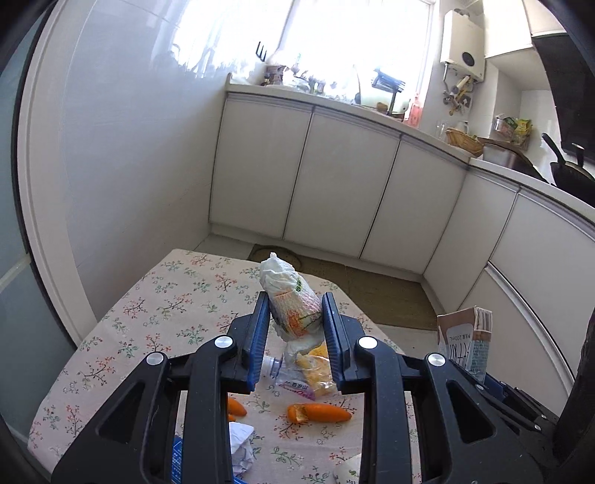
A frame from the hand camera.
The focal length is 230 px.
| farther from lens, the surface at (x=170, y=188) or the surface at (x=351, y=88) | the surface at (x=351, y=88) |
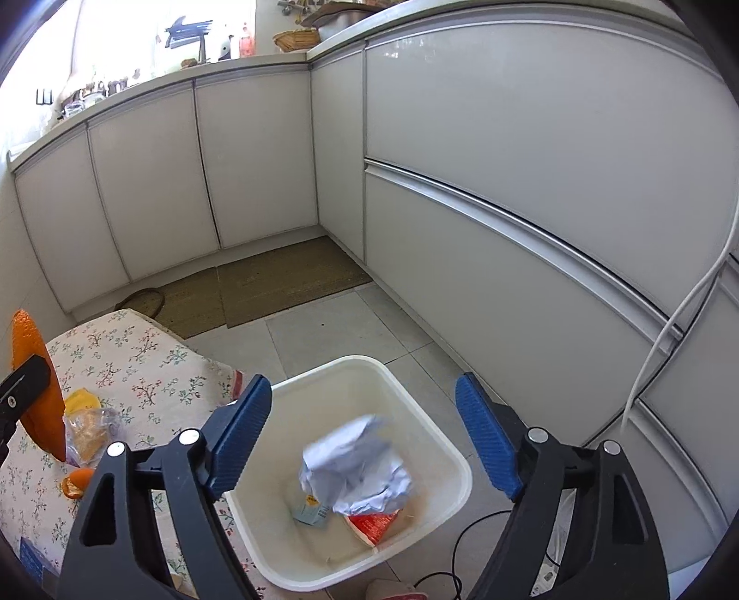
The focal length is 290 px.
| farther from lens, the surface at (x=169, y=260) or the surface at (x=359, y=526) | the surface at (x=169, y=260) |
